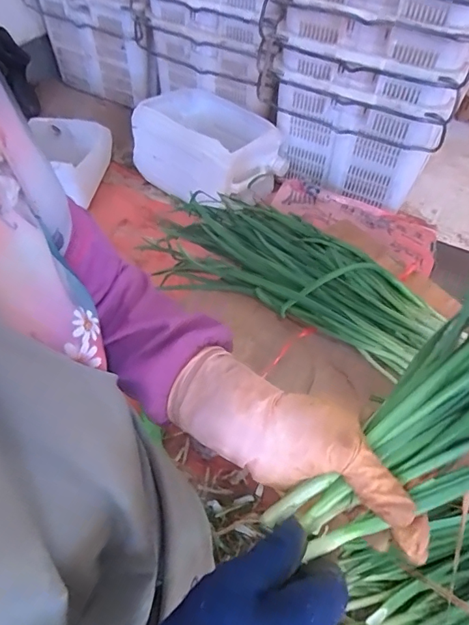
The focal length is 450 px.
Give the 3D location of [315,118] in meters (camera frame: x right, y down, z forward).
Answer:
(0.224, -0.536, 1.248)

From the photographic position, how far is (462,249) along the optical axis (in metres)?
1.376

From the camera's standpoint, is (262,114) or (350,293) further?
(262,114)

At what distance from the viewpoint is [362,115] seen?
116.9cm

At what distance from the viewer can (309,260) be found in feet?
2.188

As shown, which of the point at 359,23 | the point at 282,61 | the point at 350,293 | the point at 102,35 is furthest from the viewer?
the point at 102,35

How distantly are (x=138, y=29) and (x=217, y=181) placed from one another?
24.38 inches

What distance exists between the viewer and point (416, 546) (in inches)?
10.15

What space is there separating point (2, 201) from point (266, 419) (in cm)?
19.0

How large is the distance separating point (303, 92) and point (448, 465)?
44.50 inches

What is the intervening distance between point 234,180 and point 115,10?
680 millimetres

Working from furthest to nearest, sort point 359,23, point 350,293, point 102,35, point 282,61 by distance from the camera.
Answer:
point 102,35
point 282,61
point 359,23
point 350,293

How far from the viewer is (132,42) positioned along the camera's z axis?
1.435 meters

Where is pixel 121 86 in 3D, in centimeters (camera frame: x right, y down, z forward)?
(-40.7, -81.5, 162.9)

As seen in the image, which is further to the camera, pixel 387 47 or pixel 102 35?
pixel 102 35

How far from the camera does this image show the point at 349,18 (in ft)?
3.306

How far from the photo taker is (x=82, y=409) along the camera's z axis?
0.240m

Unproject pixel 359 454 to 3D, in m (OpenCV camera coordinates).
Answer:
(0.073, 0.084, 0.267)

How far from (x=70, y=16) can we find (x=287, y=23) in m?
0.817

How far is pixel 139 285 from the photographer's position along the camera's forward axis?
36.3cm

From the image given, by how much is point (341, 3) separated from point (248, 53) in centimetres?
34.5

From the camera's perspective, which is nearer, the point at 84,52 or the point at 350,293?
the point at 350,293

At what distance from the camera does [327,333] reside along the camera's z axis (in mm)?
612
